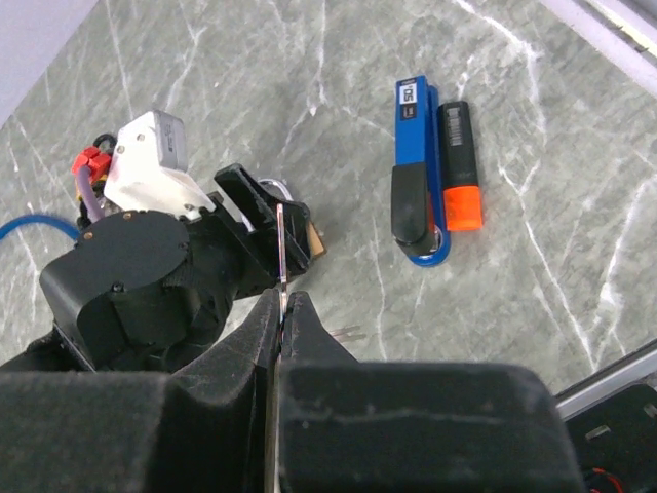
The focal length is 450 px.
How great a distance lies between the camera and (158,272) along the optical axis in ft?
0.677

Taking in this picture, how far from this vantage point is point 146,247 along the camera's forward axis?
0.704ft

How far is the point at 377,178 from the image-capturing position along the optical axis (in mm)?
401

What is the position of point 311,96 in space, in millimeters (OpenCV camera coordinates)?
(-17, -149, 440)

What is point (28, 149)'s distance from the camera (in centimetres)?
63.6

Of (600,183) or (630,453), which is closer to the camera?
(630,453)

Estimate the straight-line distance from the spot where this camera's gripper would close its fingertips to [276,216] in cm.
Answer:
18.9

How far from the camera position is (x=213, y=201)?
0.304 m

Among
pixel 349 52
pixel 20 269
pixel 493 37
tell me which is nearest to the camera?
pixel 493 37

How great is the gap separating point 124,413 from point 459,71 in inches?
15.96

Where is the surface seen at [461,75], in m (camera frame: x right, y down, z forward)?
(0.112, -0.145, 0.381)

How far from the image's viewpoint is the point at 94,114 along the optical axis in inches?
22.77

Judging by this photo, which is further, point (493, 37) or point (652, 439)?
point (493, 37)

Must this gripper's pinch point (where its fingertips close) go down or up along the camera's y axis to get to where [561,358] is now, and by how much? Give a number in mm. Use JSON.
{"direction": "down", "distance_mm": 62}

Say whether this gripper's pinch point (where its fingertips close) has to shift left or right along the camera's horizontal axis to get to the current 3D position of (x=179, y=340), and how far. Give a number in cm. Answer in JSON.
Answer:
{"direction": "left", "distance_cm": 6.9}

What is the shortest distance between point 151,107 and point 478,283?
42.9 cm

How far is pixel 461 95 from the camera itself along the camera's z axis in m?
0.379

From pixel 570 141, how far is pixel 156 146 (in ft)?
0.976

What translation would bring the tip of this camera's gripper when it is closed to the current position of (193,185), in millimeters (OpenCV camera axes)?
(-76, -59, 143)

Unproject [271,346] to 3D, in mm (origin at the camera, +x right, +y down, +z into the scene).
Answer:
(-12, 21, 95)

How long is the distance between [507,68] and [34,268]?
0.626 m

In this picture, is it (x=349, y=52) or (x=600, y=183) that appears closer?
(x=600, y=183)

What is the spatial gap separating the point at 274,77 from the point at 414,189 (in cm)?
22.4

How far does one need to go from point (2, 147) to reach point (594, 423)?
82.5 cm

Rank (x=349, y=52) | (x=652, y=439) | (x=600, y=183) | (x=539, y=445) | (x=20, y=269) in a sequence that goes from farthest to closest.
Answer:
1. (x=20, y=269)
2. (x=349, y=52)
3. (x=600, y=183)
4. (x=652, y=439)
5. (x=539, y=445)

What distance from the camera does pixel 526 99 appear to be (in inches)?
14.06

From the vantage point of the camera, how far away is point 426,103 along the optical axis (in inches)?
13.99
